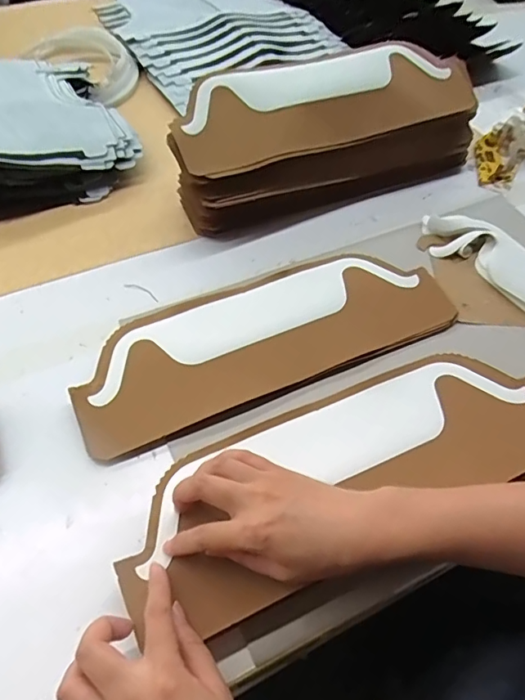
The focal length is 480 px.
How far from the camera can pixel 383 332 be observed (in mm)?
537

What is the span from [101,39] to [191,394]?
0.725 m

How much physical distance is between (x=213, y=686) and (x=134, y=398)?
0.254 m

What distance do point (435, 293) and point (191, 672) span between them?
0.440 m

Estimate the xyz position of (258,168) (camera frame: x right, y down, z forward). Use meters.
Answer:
(-0.004, -0.214, 0.573)

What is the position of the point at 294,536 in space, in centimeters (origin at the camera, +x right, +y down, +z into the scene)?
(2.2, 12.8, 33.2)

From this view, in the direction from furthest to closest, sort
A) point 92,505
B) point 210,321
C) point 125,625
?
point 210,321 → point 92,505 → point 125,625

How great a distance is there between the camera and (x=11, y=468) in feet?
1.435

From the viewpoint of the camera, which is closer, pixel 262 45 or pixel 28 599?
pixel 28 599

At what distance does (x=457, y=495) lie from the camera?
35.8 cm

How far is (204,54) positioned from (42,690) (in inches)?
35.10

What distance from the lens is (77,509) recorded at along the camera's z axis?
422 millimetres

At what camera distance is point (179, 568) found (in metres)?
0.367

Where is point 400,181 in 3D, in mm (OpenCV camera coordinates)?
(190, -233, 669)

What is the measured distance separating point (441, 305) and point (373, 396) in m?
0.167

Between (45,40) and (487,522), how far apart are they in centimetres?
101.5

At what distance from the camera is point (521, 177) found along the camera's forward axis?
0.704 m

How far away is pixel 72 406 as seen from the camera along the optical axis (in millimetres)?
466

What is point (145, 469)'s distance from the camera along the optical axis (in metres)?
0.444

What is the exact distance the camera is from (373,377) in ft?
1.550

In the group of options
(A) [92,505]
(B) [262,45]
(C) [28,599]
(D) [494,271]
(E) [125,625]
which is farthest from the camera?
(B) [262,45]

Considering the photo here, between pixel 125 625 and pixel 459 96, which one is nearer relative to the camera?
pixel 125 625

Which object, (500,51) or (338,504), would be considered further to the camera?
(500,51)
